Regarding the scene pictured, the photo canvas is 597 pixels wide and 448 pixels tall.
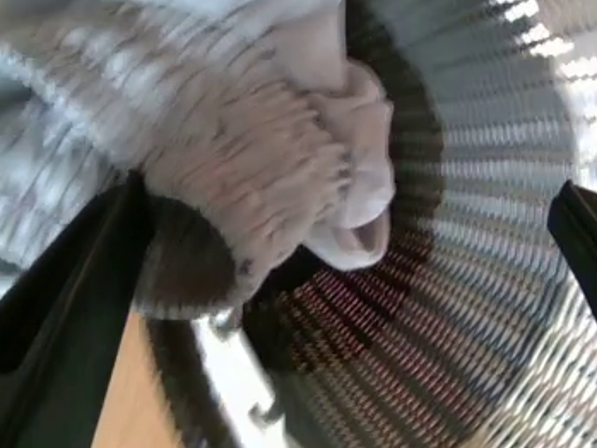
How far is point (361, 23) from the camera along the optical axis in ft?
1.782

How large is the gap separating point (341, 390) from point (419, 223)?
0.195m

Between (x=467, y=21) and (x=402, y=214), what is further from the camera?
(x=402, y=214)

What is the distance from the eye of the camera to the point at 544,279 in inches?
18.43

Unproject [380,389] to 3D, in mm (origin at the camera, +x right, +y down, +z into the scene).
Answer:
(82, 164, 545)

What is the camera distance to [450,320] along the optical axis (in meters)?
0.536

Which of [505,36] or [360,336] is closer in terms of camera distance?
[505,36]

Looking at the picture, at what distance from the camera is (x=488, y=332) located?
1.640 feet

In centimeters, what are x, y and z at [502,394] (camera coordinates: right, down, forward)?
(17.5, 14.6, 46.8)

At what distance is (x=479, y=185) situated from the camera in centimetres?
52.5

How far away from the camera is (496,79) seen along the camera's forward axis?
1.505 feet

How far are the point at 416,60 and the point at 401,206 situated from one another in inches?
6.44

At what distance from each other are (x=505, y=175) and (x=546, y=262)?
0.282 feet

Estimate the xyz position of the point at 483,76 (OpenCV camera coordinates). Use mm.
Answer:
(159, -127, 469)

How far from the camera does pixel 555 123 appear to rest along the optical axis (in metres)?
0.431

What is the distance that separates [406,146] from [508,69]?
15.9 centimetres

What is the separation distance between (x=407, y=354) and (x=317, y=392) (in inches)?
3.89

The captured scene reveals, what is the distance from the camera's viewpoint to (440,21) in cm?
47.0

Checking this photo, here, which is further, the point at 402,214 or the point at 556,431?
the point at 402,214

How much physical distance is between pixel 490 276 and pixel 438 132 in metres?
0.150

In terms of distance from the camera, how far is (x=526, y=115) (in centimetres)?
45.0
